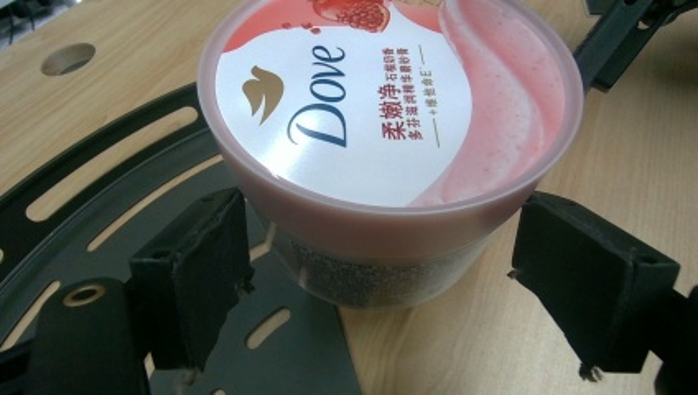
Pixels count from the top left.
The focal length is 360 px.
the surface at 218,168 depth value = 23.8 centimeters
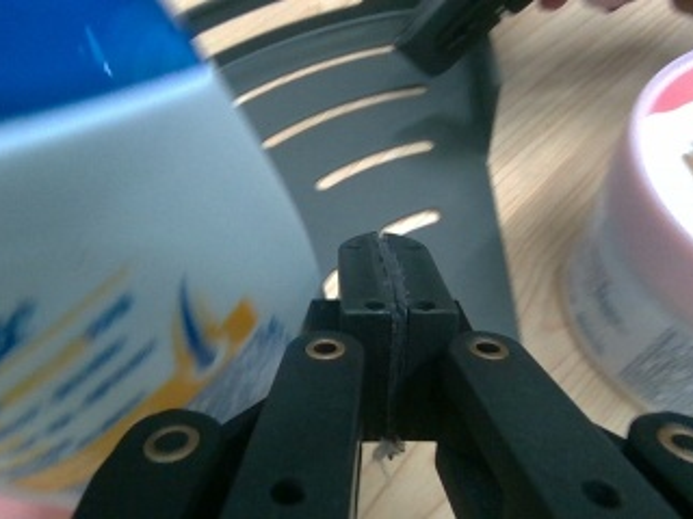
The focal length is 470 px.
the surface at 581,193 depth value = 19.6 centimeters
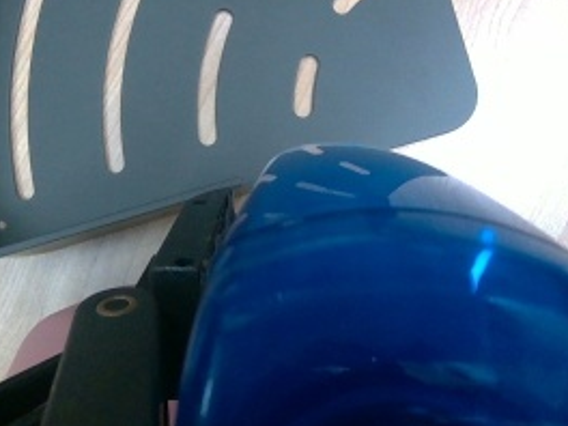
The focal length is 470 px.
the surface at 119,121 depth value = 19.6 centimeters
